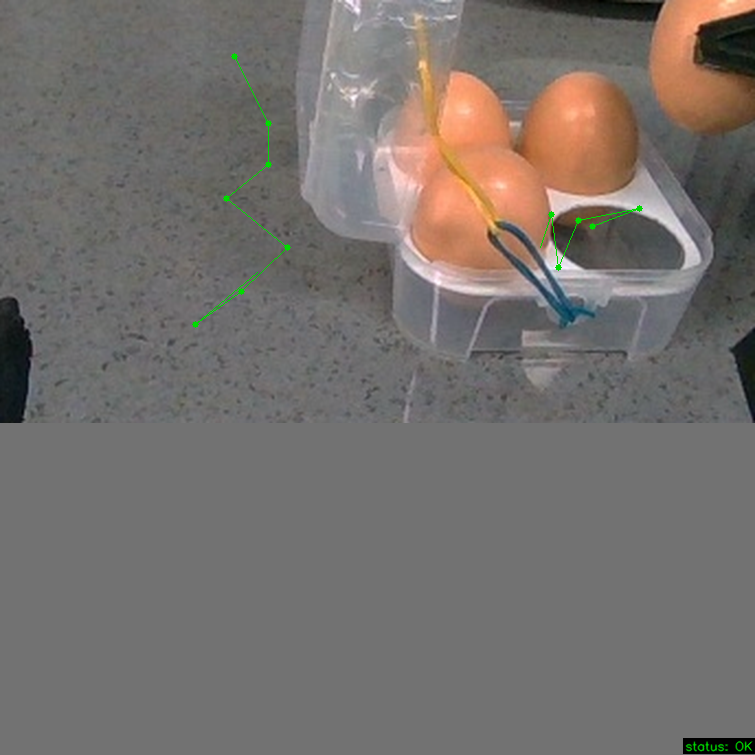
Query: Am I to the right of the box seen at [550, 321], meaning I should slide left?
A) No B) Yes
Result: A
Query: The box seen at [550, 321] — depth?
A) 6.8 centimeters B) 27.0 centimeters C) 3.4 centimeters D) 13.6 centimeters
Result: B
